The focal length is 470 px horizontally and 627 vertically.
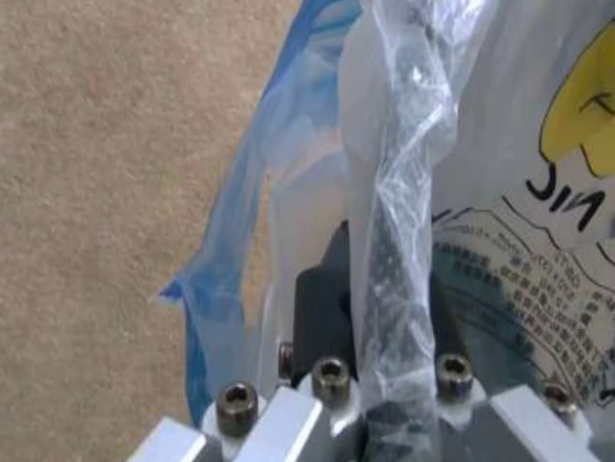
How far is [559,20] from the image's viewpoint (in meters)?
0.188

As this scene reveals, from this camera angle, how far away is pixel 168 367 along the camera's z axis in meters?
0.448

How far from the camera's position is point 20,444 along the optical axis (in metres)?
0.392

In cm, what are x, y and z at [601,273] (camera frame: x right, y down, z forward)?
(16.6, 1.8, 25.6)

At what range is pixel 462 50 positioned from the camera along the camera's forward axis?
0.133 m

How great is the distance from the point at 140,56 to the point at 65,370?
257 mm

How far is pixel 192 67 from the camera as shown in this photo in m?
0.532

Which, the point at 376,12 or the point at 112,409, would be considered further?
the point at 112,409

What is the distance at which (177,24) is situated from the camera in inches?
21.34

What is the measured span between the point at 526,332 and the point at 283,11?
44.8cm

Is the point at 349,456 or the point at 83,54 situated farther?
the point at 83,54

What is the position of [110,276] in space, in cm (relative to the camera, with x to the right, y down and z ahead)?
(-18.8, 3.3, 44.7)

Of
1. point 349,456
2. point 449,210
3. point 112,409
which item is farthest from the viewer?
point 112,409

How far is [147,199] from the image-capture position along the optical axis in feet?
1.549

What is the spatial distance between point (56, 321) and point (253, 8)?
359 millimetres

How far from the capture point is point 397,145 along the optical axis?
116 mm

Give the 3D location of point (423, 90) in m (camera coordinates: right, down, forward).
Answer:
(0.030, -0.027, 0.121)

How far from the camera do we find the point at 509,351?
28.9 centimetres

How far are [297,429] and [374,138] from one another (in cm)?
6.2

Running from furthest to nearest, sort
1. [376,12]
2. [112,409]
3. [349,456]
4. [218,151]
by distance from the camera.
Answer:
[218,151] → [112,409] → [376,12] → [349,456]

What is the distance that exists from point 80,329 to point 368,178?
39.0 centimetres

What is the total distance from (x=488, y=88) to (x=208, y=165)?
0.356 metres

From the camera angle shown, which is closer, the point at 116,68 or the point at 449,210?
the point at 449,210
